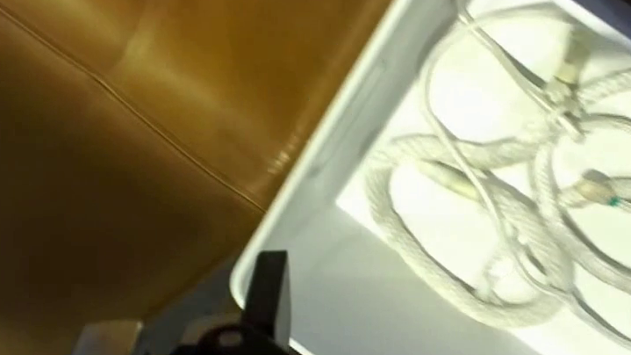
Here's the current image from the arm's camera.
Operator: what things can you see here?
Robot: there's a brown leathery surface with a seam, a white tray or box, some pale ropes and cords, and part of a dark gripper.
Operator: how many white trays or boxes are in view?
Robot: there's just one that i can see.
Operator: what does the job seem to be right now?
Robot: it's hard to be sure, but it may be picking up or sorting items in the container.
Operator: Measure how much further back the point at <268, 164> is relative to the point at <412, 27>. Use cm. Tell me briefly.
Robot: The point at <268, 164> is farther by 19.8 centimeters.
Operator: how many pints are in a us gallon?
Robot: eight pints
